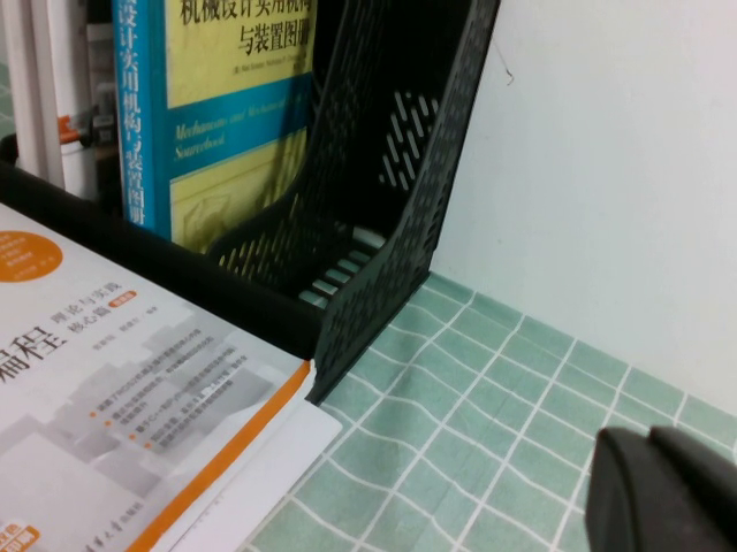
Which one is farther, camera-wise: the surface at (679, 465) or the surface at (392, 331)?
The surface at (392, 331).
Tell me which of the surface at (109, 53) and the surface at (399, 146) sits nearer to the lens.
The surface at (109, 53).
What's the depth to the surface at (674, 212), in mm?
520 millimetres.
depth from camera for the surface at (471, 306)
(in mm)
614 millimetres.
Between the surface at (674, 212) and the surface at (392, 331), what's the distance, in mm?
229 millimetres.
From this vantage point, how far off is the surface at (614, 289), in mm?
569 millimetres.
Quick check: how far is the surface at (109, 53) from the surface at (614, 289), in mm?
412 millimetres.
